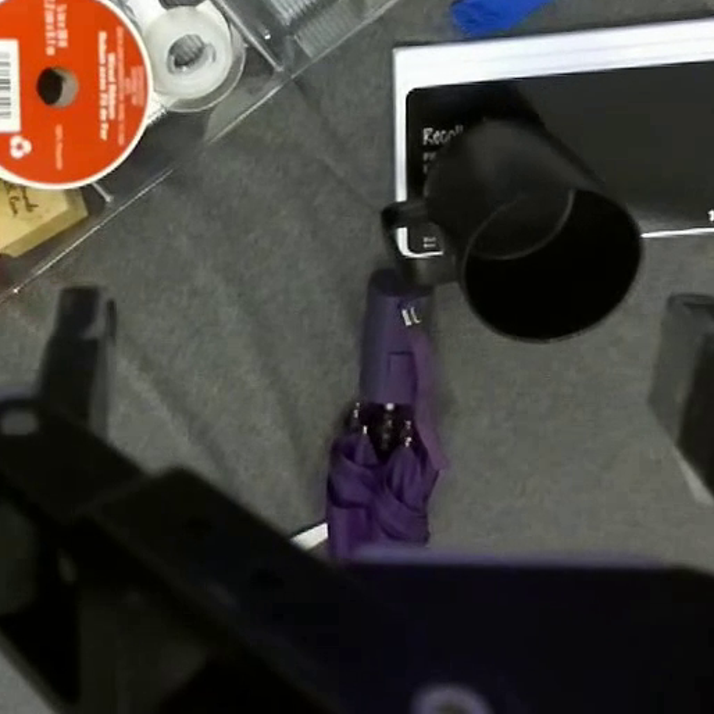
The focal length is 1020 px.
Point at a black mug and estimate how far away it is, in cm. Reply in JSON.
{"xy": [542, 239], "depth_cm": 52.5}
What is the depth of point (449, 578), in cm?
9.6
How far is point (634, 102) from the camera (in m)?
0.56
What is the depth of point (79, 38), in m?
0.49
